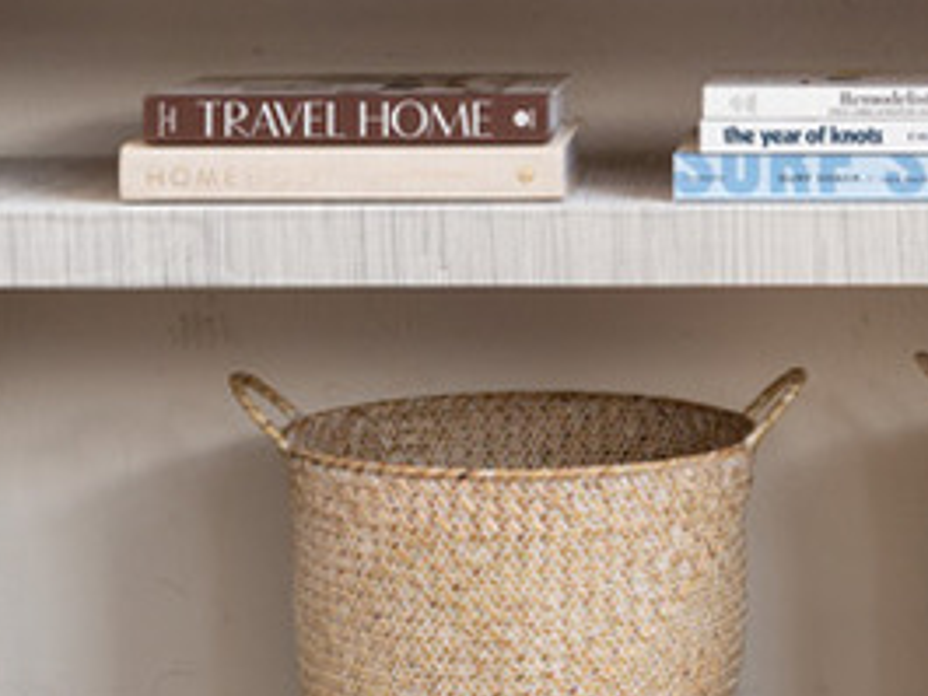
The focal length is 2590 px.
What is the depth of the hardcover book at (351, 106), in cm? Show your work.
Opposite edges: (142, 108), (564, 108)
True span ≈ 33.5 cm
Span in pixels = 564 - 142 = 422 px
Distance from the camera = focal length * true span / span in pixels = 2590 * 33.5 / 422 = 205.6 cm
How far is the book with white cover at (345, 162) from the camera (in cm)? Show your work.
Opposite edges: (116, 177), (571, 165)
True span ≈ 36.1 cm
Span in pixels = sqrt((571 - 116)^2 + (177 - 165)^2) = 455 px
Distance from the camera = focal length * true span / span in pixels = 2590 * 36.1 / 455 = 205.5 cm
